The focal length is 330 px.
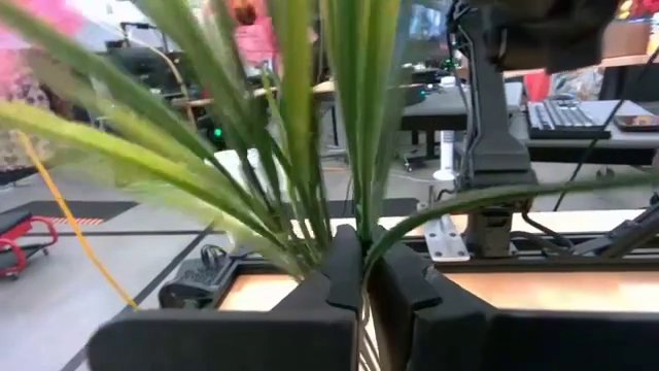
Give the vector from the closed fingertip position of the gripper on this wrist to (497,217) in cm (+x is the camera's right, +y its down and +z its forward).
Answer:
(20.5, 1.9, 32.1)

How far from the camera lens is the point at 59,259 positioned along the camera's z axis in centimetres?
238.2

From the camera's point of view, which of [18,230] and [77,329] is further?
[18,230]

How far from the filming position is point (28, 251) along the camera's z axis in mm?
2427

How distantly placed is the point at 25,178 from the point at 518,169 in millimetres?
5985

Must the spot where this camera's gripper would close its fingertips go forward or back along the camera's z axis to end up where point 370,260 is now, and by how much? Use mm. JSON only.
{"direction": "back", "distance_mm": 23}

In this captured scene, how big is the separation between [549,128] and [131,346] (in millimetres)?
928

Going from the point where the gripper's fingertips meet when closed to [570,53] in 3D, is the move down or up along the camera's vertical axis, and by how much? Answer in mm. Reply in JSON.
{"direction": "up", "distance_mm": 119}

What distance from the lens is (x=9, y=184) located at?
437.3 cm

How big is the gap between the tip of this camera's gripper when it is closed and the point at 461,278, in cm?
37.9

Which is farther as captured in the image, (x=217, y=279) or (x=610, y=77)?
(x=610, y=77)

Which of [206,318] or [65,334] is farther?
[65,334]

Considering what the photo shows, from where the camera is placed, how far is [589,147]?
724mm

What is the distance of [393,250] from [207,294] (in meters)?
0.393

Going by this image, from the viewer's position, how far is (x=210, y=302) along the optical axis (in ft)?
1.374

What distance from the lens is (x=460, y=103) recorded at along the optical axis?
948mm

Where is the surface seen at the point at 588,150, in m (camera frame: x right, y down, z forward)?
(0.562, -0.083, 0.725)

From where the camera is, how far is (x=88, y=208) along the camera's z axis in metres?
3.317

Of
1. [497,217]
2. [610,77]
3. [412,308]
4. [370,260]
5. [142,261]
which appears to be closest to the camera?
[412,308]

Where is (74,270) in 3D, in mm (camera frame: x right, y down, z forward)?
(-1736, 550, 2224)

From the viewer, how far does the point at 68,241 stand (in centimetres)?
264.4

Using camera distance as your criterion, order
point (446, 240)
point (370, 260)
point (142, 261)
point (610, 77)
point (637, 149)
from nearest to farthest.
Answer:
point (370, 260), point (446, 240), point (637, 149), point (142, 261), point (610, 77)

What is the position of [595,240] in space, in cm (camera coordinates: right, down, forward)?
(34.3, 6.7, 43.0)

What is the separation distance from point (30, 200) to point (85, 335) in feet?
10.057

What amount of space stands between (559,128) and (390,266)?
881 millimetres

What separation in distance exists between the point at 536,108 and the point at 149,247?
252.4 cm

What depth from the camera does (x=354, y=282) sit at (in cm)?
6.8
